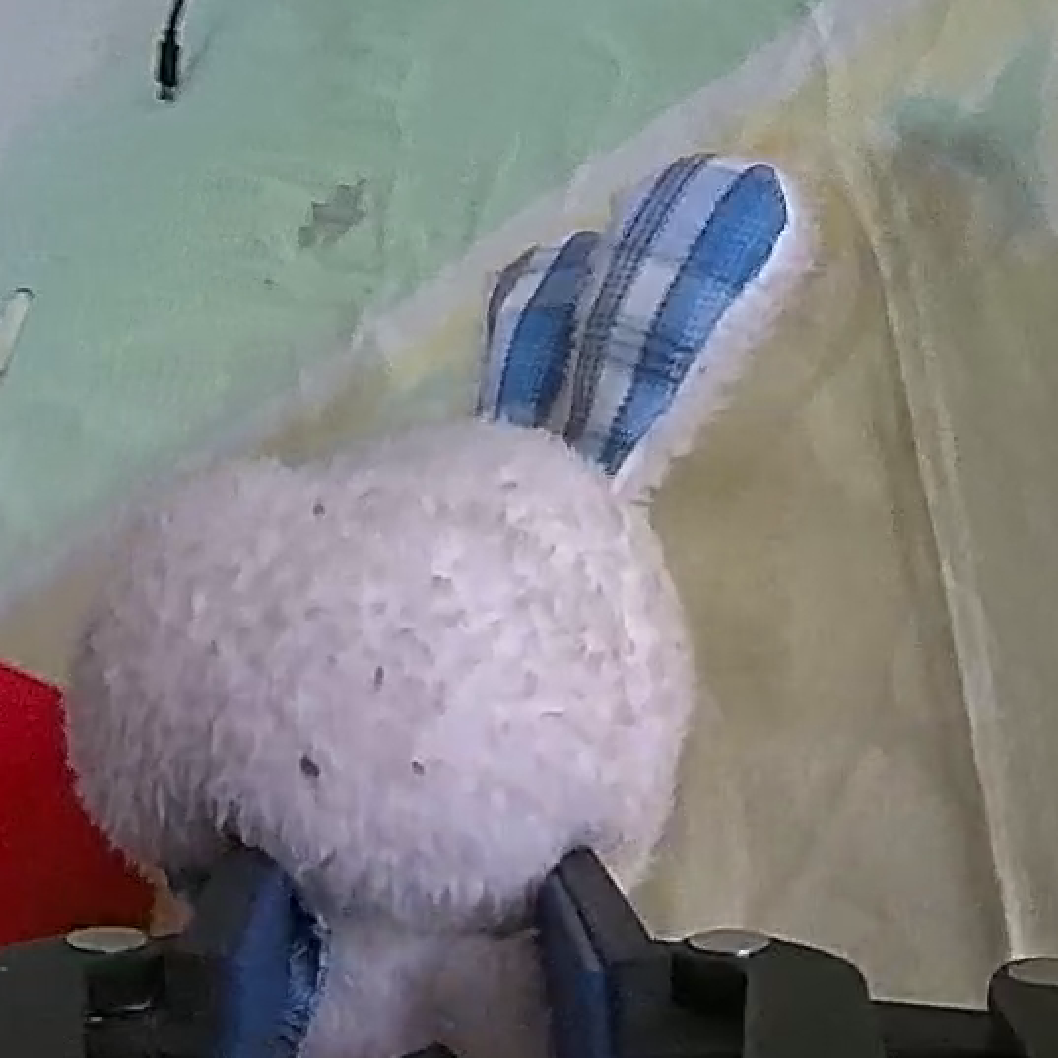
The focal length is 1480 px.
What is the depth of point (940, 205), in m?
0.208
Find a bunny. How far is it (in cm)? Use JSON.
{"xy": [400, 666], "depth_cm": 13.0}
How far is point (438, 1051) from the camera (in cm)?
13.1
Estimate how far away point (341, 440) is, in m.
0.325
